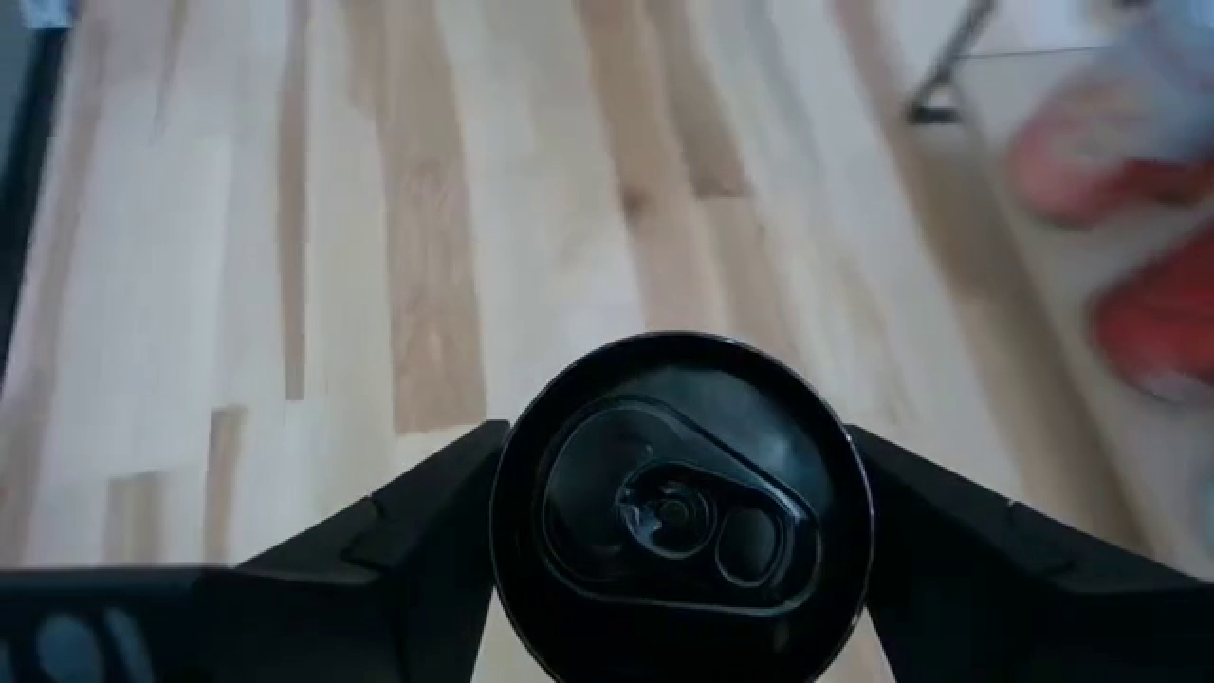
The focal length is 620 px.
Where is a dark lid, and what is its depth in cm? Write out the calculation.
Position in the image: (680, 524)
Edge pixels: (491, 509), (869, 506)
Span in pixels = √((869 - 491)² + (509 - 506)²) = 378 px
Actual span ≈ 5.5 cm
Distance = focal length × actual span / span in pixels = 620 × 5.5 / 378 = 9.0 cm
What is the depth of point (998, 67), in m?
0.364
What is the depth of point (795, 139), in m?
0.393
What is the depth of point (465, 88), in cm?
39.1
